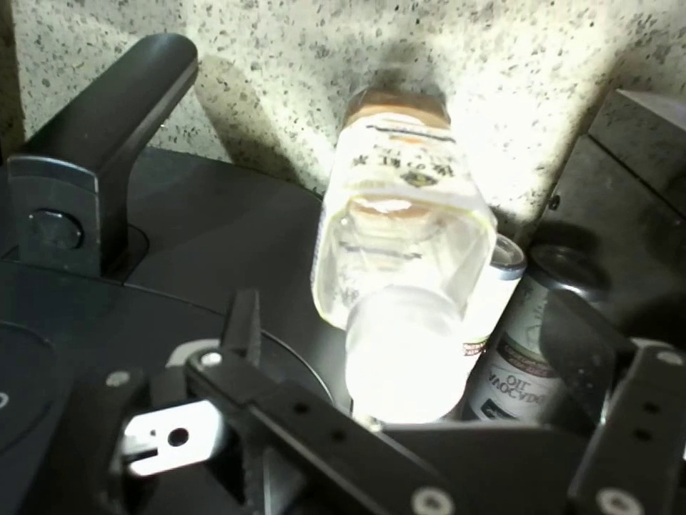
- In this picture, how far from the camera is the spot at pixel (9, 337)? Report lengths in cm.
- 16.7 centimetres
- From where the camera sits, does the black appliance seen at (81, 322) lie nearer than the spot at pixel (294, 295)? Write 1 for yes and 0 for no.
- 1
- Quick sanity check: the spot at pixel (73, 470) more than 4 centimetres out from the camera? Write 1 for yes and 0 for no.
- 1
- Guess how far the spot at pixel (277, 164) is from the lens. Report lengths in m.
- 0.337 metres
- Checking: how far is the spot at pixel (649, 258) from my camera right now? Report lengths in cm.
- 22.2 centimetres
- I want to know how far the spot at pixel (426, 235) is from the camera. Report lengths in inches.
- 6.6 inches
